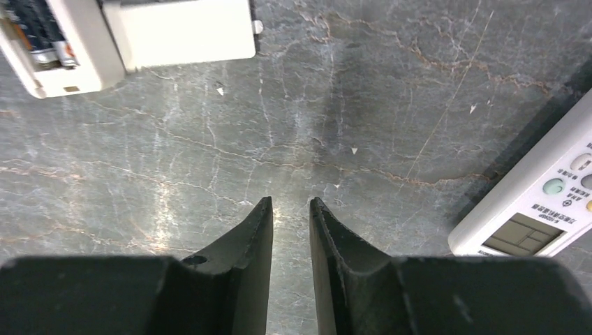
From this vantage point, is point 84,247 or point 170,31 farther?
point 84,247

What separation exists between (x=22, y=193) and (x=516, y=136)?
283 mm

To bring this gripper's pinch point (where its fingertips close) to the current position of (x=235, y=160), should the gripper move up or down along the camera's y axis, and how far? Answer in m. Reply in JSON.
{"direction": "up", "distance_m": 0.021}

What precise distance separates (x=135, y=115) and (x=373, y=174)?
12.8 centimetres

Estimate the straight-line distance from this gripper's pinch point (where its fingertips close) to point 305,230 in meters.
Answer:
0.045

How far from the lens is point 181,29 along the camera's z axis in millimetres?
128

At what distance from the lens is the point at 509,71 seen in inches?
5.10

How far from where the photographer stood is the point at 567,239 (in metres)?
0.151

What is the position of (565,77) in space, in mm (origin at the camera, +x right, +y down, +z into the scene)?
(117, -39, 130)

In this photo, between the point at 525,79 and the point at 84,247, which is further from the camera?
the point at 84,247

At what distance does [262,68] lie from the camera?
136 millimetres

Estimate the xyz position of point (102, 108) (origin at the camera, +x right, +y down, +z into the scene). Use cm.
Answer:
(-9.7, -3.0, 15.2)

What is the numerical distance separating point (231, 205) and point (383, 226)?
93 millimetres

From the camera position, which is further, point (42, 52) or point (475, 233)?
point (475, 233)

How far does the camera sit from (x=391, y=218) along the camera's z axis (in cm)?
17.9

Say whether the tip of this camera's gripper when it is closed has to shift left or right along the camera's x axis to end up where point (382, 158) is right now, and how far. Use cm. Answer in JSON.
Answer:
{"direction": "right", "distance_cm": 4.7}

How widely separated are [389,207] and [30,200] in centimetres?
22.3

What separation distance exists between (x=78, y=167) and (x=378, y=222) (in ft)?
0.585

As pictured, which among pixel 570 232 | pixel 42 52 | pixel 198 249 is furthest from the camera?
pixel 198 249

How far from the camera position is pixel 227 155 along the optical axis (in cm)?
16.2

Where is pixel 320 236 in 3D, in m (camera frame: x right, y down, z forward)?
(0.008, 0.022, 0.098)

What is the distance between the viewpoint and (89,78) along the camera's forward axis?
4.84 inches

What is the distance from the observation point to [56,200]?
0.619ft

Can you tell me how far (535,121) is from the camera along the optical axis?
0.462ft

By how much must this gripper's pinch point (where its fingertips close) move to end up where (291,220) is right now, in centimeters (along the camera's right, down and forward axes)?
(0.0, 1.5, 3.5)

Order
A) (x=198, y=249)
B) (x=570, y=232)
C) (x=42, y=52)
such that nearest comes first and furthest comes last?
(x=42, y=52) < (x=570, y=232) < (x=198, y=249)
